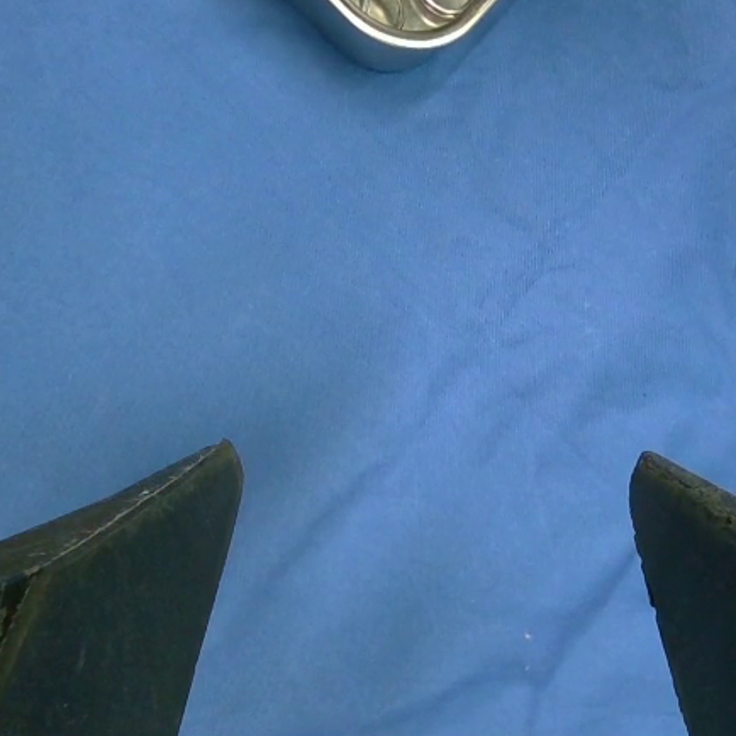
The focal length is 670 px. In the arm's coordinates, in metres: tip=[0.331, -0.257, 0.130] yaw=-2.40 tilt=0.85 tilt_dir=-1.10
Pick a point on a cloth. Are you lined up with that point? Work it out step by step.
Cloth: at (445, 285)
Where the gripper would land if lowered straight down: (353, 416)
Error right in the picture ≈ 0.035 m
Error up in the picture ≈ 0.050 m
Picture right, in the arm's axes = (cos(yaw), sin(yaw)) = (cos(-2.40), sin(-2.40)) = (-0.737, -0.675)
Picture up, in the arm's axes = (-sin(yaw), cos(yaw)) = (0.675, -0.737)
Move = error right × picture right + error up × picture up = 0.035 × (-0.737, -0.675) + 0.050 × (0.675, -0.737) = (0.008, -0.060) m
Goal = tip + move = (0.331, -0.257) + (0.008, -0.060) = (0.339, -0.317) m
Length of the move = √(0.008² + (-0.060)²) = 0.061 m
Lined up (within 0.02 m)? 0.061 ≥ 0.02, so no
